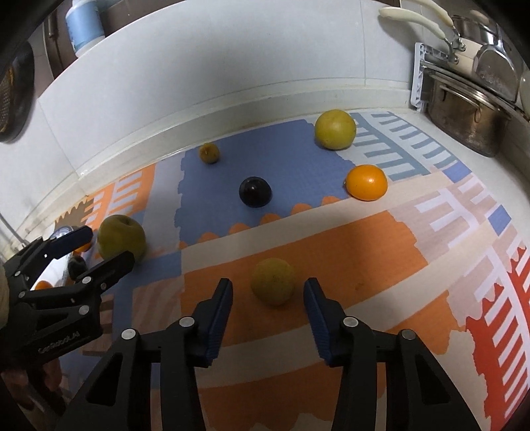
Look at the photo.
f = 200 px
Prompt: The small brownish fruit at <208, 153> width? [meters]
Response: 0.025 m.

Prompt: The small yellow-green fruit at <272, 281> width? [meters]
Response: 0.027 m.

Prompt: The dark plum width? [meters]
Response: 0.029 m.

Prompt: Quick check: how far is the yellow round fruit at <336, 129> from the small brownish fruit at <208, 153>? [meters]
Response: 0.152 m.

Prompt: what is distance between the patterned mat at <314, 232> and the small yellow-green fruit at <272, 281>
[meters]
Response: 0.060 m.

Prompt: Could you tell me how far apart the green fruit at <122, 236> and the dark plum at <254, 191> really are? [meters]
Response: 0.119 m.

